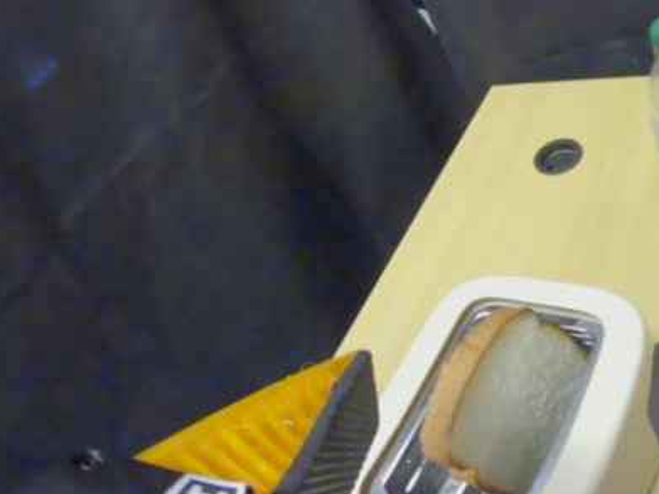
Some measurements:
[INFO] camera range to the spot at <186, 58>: 0.624 metres.
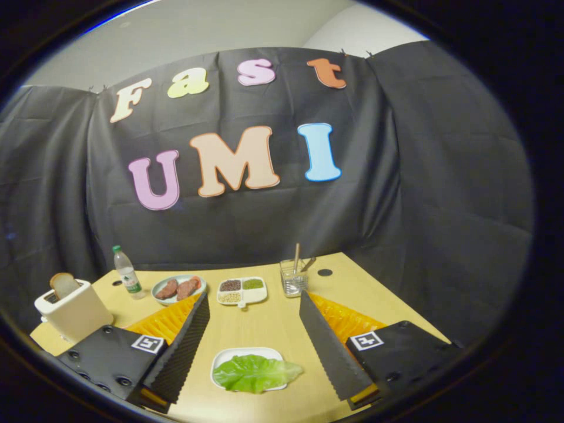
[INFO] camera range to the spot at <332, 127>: 0.857 metres.
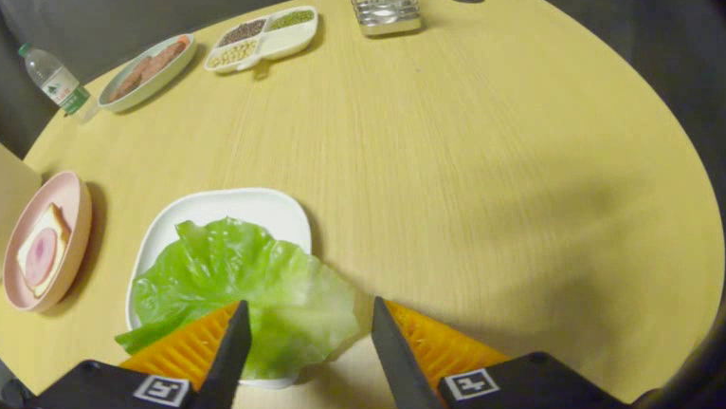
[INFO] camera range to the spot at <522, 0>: 0.383 metres.
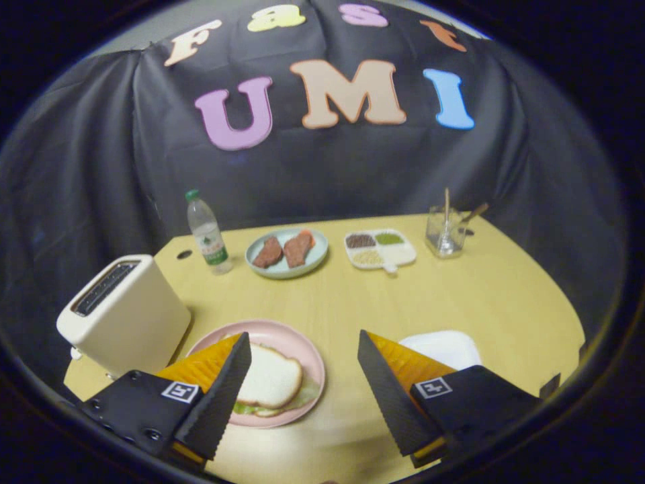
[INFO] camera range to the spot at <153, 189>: 0.693 metres.
